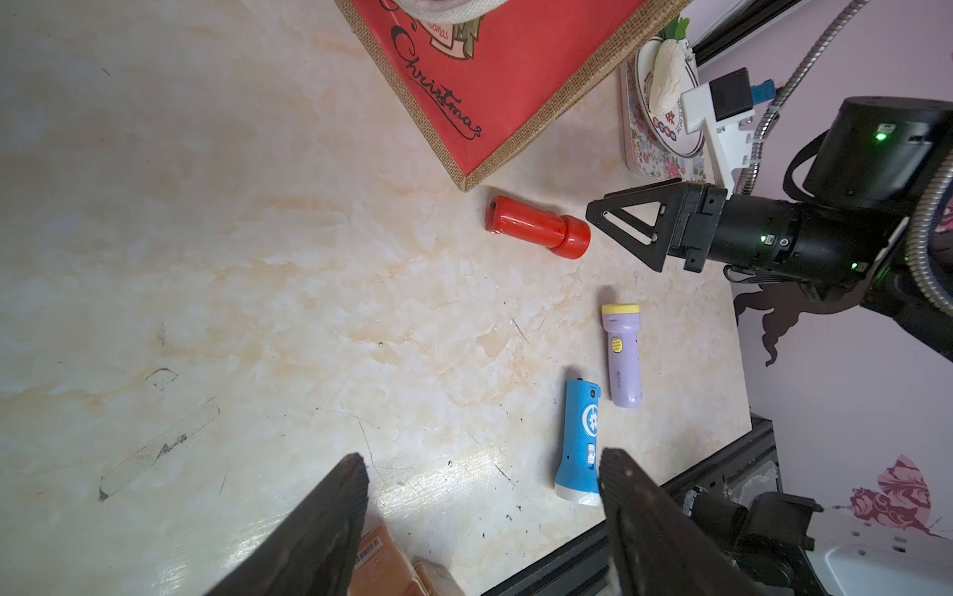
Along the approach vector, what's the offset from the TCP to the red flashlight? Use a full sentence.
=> For the fingertips to be even with the red flashlight, the arm must advance 0.278 meters.
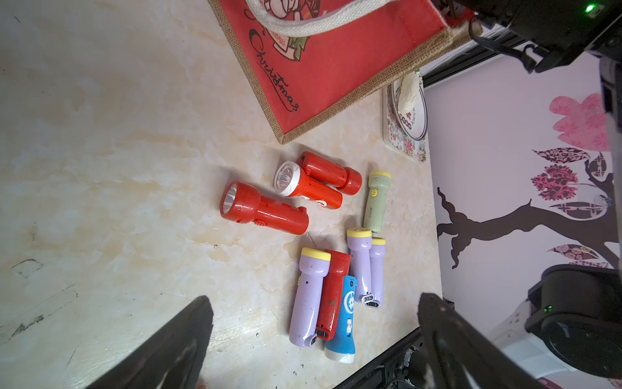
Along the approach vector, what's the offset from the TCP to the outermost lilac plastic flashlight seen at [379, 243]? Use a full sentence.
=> For the fingertips to be even with the outermost lilac plastic flashlight seen at [379, 243], the arm must advance 0.264 meters.
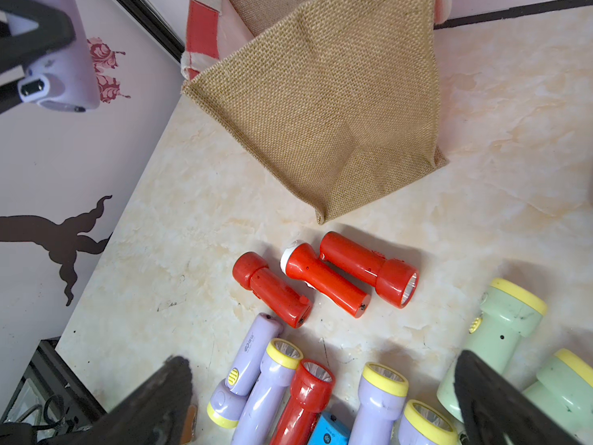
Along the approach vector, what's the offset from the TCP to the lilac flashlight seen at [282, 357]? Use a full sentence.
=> For the fingertips to be even with the lilac flashlight seen at [282, 357], the arm must advance 0.150 meters.
